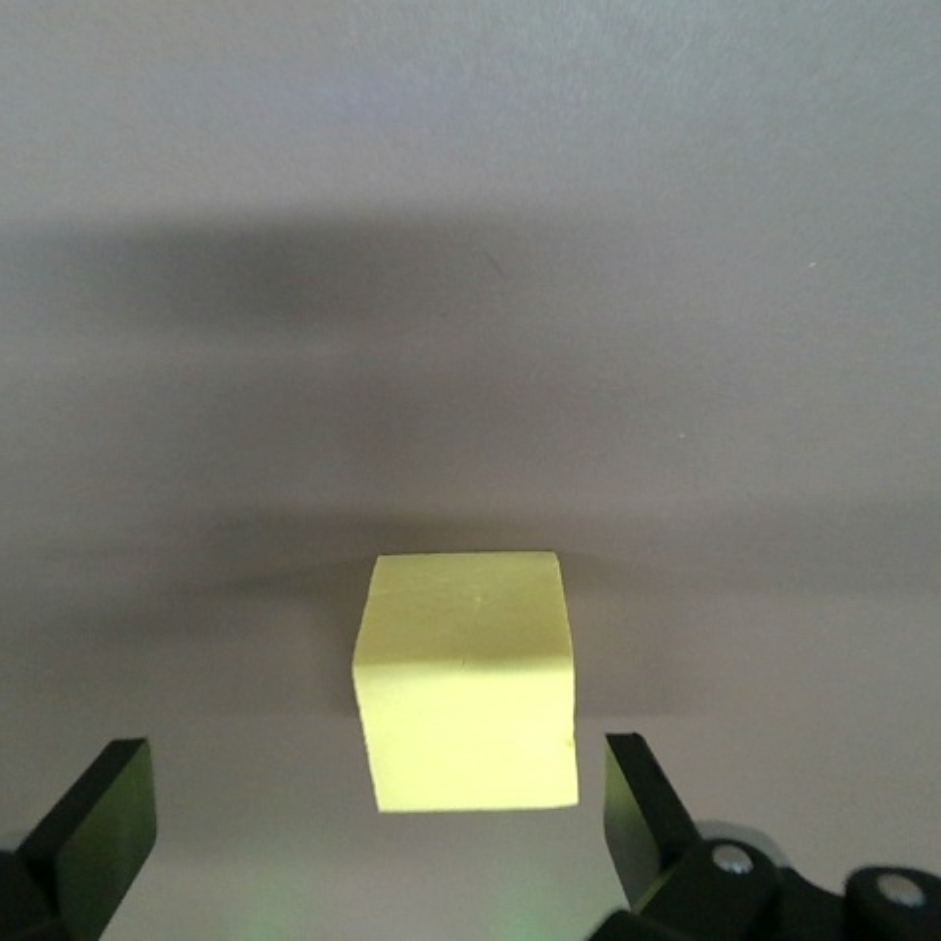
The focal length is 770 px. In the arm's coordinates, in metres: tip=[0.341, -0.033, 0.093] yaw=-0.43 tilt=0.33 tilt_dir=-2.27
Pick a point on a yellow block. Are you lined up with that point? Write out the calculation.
Yellow block: at (461, 653)
Where the gripper would land: (420, 518)
Gap right in the image ≈ 0.015 m
Gap up in the image ≈ -0.016 m
Image right, in the arm's axes = (cos(yaw), sin(yaw)) = (cos(-0.43), sin(-0.43)) = (0.909, -0.417)
Image up, in the arm's axes = (-sin(yaw), cos(yaw)) = (0.417, 0.909)
Move = gap right × image right + gap up × image up = 0.015 × (0.909, -0.417) + (-0.016) × (0.417, 0.909) = (0.007, -0.021) m
New position = tip + move = (0.341, -0.033) + (0.007, -0.021) = (0.348, -0.054) m
Distance to move = √(0.007² + (-0.021)²) = 0.022 m
Lined up (within 0.02 m)? 0.022 ≥ 0.02, so no
